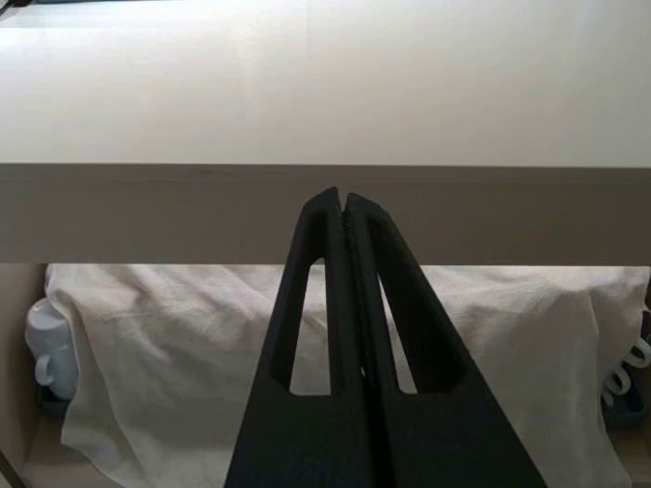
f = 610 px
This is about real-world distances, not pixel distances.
Query: What's the length of the vector from the spot at pixel (434, 220) to the spot at pixel (71, 267)?
Result: roughly 50.2 cm
Query: Which is nearest the camera out of the spot at pixel (432, 184) and the spot at pixel (71, 267)?
Result: the spot at pixel (432, 184)
Query: depth from camera for the spot at pixel (343, 67)
Result: roughly 50.2 cm
Query: Can you tell how far the spot at pixel (434, 220) is from the camera?
Result: roughly 43.8 cm
